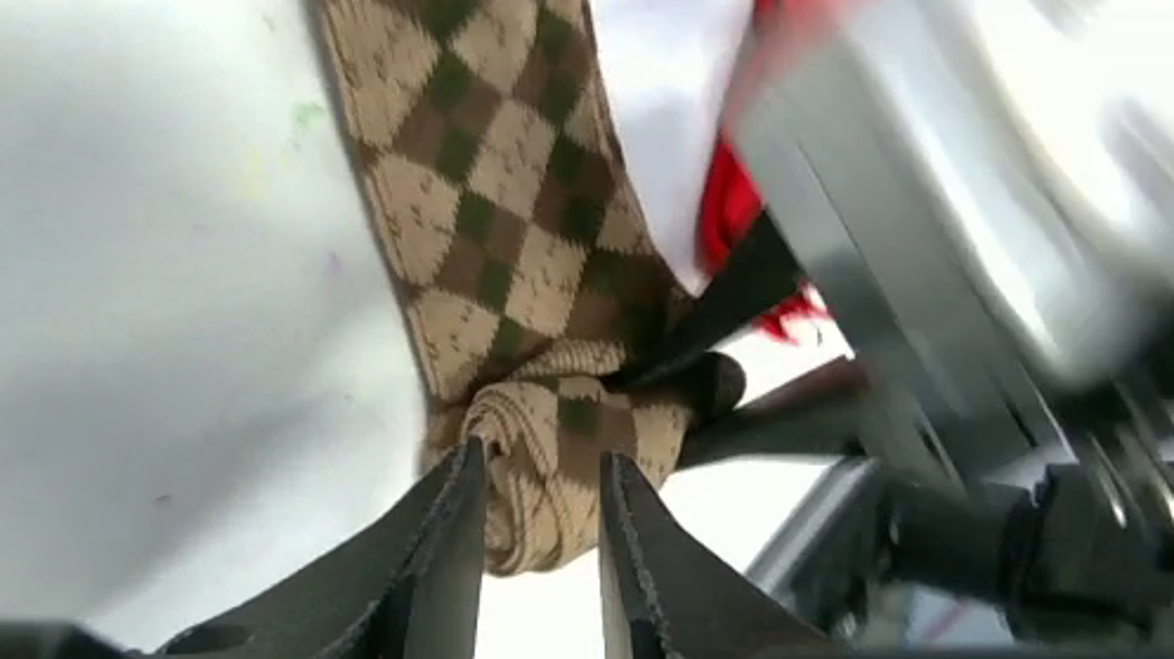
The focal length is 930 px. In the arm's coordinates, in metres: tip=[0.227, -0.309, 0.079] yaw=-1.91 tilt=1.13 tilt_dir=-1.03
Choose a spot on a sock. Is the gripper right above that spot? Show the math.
Sock: pixel (475, 90)
Where the gripper would land: (283, 418)
Error right in the image ~ 0.045 m
Error up in the image ~ 0.071 m
Image right, in the arm's axes = (cos(yaw), sin(yaw)) = (cos(-1.91), sin(-1.91)) = (-0.333, -0.943)
Image up, in the arm's axes = (-sin(yaw), cos(yaw)) = (0.943, -0.333)
Move = error right * image right + error up * image up = 0.045 * (-0.333, -0.943) + 0.071 * (0.943, -0.333) = (0.052, -0.066) m
New position = tip + move = (0.227, -0.309) + (0.052, -0.066) = (0.279, -0.375) m
Length of the move = sqrt(0.052**2 + (-0.066)**2) = 0.084 m
Lined up (within 0.02 m)? 0.084 >= 0.02, so no
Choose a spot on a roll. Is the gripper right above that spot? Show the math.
Roll: pixel (546, 461)
Where the gripper would land: (283, 418)
Error right in the image ~ 0.047 m
Error up in the image ~ -0.012 m
Image right, in the arm's axes = (cos(yaw), sin(yaw)) = (cos(-1.91), sin(-1.91)) = (-0.333, -0.943)
Image up, in the arm's axes = (-sin(yaw), cos(yaw)) = (0.943, -0.333)
Move = error right * image right + error up * image up = 0.047 * (-0.333, -0.943) + (-0.012) * (0.943, -0.333) = (-0.027, -0.040) m
New position = tip + move = (0.227, -0.309) + (-0.027, -0.040) = (0.200, -0.349) m
Length of the move = sqrt((-0.027)**2 + (-0.040)**2) = 0.048 m
Lined up (within 0.02 m)? 0.048 >= 0.02, so no
